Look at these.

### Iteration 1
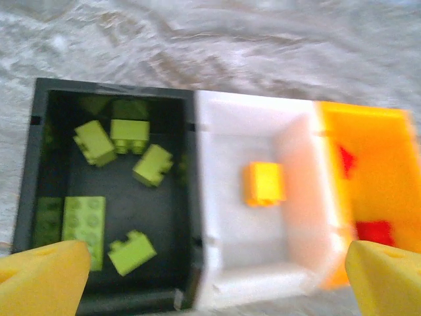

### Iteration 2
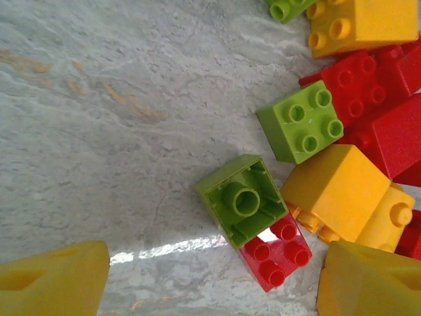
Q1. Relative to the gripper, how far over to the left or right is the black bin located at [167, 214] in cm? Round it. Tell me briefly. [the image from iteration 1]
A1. Close to 5 cm to the left.

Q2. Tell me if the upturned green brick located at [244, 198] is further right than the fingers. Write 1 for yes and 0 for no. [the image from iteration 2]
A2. 1

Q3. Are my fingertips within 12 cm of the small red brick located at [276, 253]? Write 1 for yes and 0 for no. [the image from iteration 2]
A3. 1

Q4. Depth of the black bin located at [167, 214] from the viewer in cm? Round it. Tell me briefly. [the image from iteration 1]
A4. Its depth is about 26 cm.

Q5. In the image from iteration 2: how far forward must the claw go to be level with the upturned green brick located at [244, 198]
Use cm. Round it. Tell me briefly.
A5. The upturned green brick located at [244, 198]: 4 cm.

